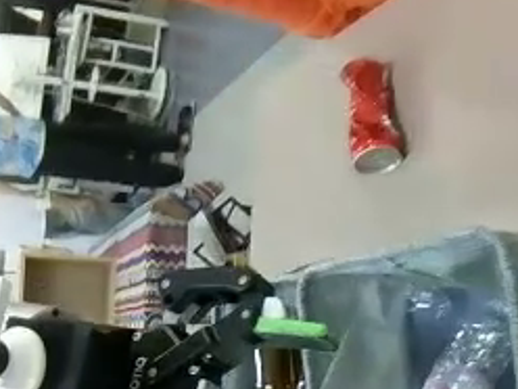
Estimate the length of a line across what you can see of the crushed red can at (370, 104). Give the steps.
True size ≈ 12.4 cm
Edges: (363, 60), (382, 171)
Apparent size = √((382 - 363)² + (171 - 60)²) = 113 px
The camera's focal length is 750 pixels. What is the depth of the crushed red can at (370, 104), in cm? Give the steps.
Depth = focal length × true size / apparent size = 750 × 12.4 / 113 = 82.3 cm
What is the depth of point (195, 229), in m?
2.230
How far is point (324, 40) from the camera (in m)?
0.954
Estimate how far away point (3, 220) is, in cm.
441.4
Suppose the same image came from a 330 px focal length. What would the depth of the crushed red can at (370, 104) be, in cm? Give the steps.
Depth = focal length × true size / apparent size = 330 × 12.4 / 113 = 36.2 cm
